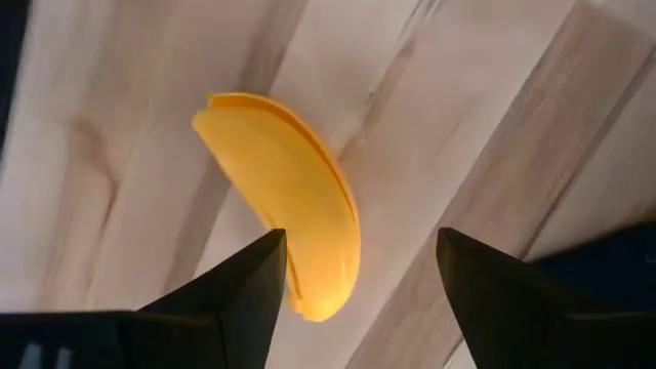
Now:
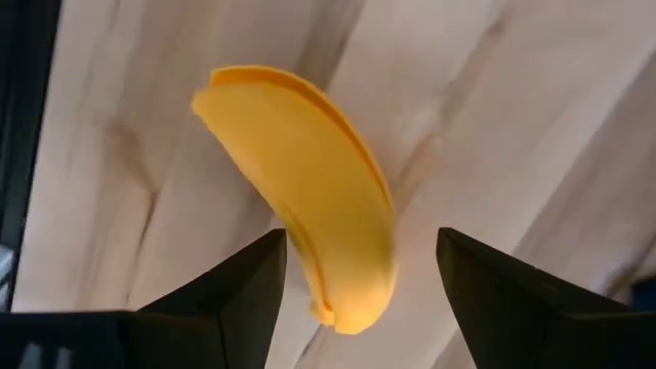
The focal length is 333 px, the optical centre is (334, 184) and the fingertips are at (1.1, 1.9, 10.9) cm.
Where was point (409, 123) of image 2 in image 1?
[339, 125]
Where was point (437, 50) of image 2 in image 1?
[359, 66]
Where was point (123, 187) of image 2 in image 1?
[85, 179]
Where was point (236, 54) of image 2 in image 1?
[188, 61]
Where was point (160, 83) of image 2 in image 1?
[122, 84]
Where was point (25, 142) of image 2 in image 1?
out of view
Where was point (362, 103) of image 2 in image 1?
[299, 106]
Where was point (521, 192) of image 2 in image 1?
[433, 186]
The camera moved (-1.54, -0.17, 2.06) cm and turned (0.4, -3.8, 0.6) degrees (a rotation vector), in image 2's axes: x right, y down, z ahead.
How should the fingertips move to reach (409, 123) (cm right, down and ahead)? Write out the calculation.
Same point in image 1: (339, 125)
Lens distortion: small
Without the rotation = (339, 125) rotated by (-0.4, 3.8, -0.6) degrees = (361, 127)
Shift in x = 361 - 409 = -48 px
Pixels from centre = 361 - 334 = 27 px
Depth = (focal length * move right - pixels from centre * move ahead) / shift = (333 * (-1.54) - 27 * 2.06) / (-48) = (-512.82 - 55.62) / (-48) = -568.44 / (-48) = 11.8 cm
Right of the camera = (x - centre x) * depth / focal length = (409 - 334) * 11.8 / 333 = 2.7 cm
Down from the camera = (y - centre y) * depth / focal length = (123 - 184) * 11.8 / 333 = -2.2 cm
Offset = (right, down, depth) - fingertips = (2.7, -2.2, 11.8) - (1.1, 1.9, 10.9) = (1.6, -4.1, 0.9) cm
Between the fingers? no
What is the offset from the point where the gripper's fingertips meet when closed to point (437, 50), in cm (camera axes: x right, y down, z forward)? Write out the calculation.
Same point in image 1: (359, 66)
Lens distortion: small
Without the rotation = (359, 66) rotated by (-0.4, 3.8, -0.6) degrees = (380, 67)
Shift in x = 380 - 437 = -57 px
Pixels from centre = 380 - 334 = 46 px
Depth = (focal length * move right - pixels from centre * move ahead) / shift = (333 * (-1.54) - 46 * 2.06) / (-57) = (-512.82 - 94.76) / (-57) = -607.58 / (-57) = 10.7 cm
Right of the camera = (x - centre x) * depth / focal length = (437 - 334) * 10.7 / 333 = 3.3 cm
Down from the camera = (y - centre y) * depth / focal length = (50 - 184) * 10.7 / 333 = -4.3 cm
Offset = (right, down, depth) - fingertips = (3.3, -4.3, 10.7) - (1.1, 1.9, 10.9) = (2.2, -6.2, -0.2) cm
Between the fingers? no
